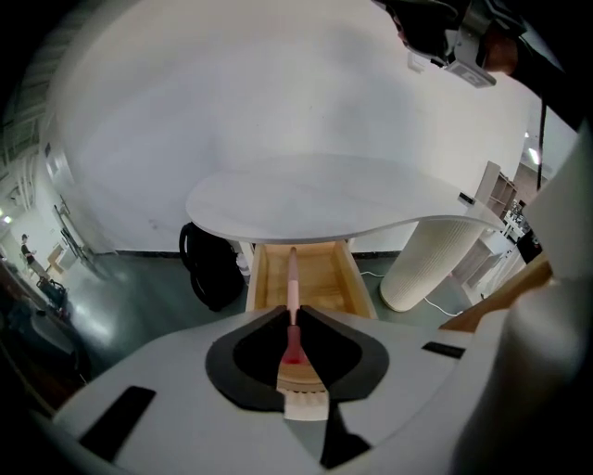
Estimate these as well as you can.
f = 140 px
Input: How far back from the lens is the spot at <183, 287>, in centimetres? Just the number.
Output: 83.2
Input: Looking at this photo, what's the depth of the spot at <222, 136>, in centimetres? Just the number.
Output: 52.1
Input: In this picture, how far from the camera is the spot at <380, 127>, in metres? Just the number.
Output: 0.489
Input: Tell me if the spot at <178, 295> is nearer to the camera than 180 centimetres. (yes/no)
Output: yes
